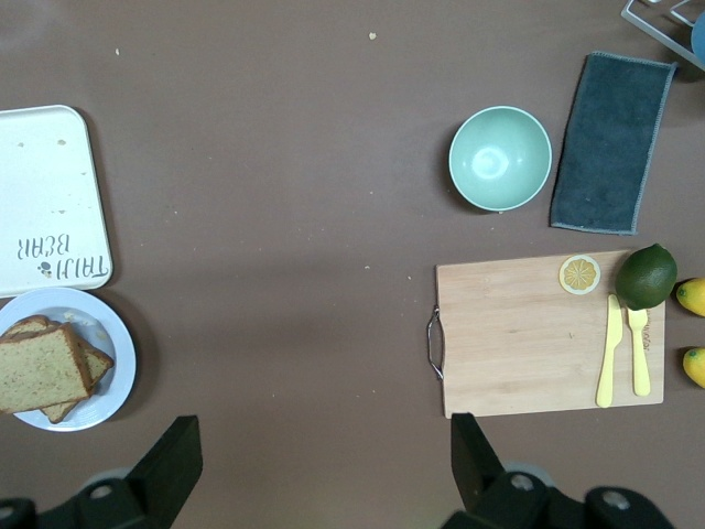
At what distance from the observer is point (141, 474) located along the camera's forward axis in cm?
11.3

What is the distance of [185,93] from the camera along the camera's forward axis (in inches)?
23.58

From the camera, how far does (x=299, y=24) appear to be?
1.908 feet

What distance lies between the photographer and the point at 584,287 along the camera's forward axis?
0.612 meters

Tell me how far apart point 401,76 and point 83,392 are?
63.8 centimetres

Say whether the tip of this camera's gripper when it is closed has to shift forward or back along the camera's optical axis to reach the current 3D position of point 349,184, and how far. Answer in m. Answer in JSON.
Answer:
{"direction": "forward", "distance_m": 0.449}

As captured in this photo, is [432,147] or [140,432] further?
[140,432]

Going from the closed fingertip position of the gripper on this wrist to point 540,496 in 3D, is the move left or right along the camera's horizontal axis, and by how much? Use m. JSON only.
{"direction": "right", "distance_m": 0.054}

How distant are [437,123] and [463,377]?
14.67 inches

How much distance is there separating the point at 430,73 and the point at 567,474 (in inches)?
25.37

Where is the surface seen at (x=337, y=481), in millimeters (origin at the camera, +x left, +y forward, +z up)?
(28, 681, -345)

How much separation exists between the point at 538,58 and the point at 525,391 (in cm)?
47.9

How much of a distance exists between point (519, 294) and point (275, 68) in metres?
0.472

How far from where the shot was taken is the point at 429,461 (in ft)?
2.205

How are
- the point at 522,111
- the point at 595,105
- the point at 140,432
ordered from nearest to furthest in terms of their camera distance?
the point at 522,111 < the point at 595,105 < the point at 140,432

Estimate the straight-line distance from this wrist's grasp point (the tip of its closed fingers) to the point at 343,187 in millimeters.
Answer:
482

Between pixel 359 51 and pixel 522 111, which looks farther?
pixel 359 51

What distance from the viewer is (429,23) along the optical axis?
0.578 metres

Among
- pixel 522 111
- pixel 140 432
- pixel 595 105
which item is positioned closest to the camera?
pixel 522 111

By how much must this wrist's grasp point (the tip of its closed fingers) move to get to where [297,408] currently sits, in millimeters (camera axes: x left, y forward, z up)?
(78, 500, -162)

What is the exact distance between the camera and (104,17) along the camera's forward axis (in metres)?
0.587

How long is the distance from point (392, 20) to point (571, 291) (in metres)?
0.456

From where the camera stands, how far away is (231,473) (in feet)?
2.245

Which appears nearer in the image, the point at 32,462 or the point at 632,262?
the point at 632,262

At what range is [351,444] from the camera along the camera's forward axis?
0.671 meters

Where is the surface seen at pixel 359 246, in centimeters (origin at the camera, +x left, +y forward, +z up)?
(-0.7, 62.5, 2.9)

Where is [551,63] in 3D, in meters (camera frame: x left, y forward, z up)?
(-0.271, 0.583, 0.280)
